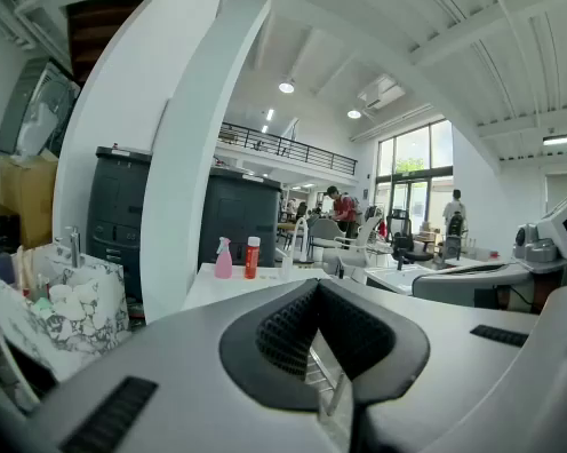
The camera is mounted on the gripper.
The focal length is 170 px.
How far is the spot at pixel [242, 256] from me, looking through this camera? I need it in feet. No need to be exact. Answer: 4
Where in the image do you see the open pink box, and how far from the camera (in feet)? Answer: not in the image
